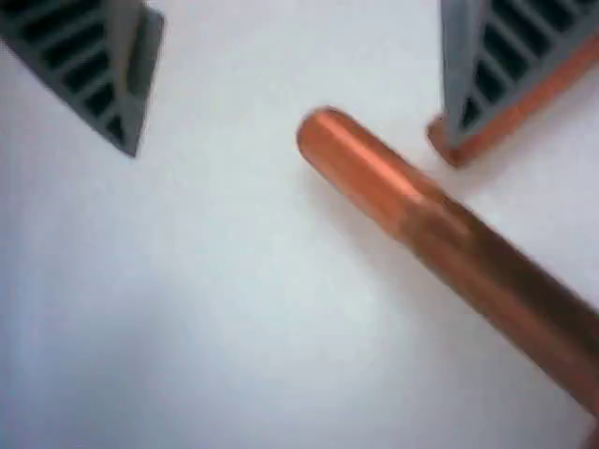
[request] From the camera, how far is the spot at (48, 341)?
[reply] 160 millimeters
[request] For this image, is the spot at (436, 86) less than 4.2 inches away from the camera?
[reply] no
